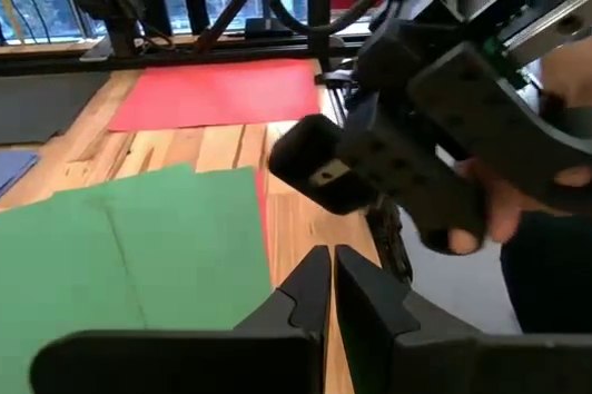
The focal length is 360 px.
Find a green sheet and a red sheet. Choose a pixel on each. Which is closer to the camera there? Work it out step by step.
Green sheet: pixel (132, 254), depth ≈ 34.0 cm
Red sheet: pixel (254, 92), depth ≈ 59.9 cm
Compare the depths: 34.0 < 59.9
Closer to the camera: green sheet
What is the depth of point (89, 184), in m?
0.43
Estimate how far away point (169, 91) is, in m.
0.62
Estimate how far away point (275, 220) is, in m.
0.37
